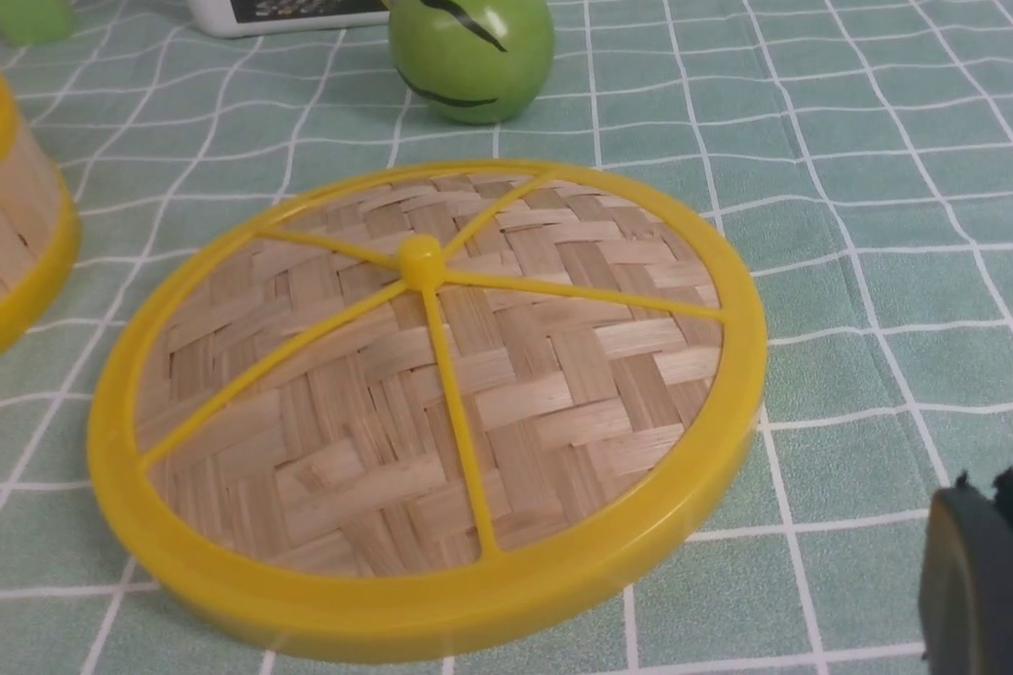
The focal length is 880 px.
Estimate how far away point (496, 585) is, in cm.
22.5
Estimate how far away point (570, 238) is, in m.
0.32
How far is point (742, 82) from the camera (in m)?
0.45
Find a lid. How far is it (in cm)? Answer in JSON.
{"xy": [428, 402], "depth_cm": 25.9}
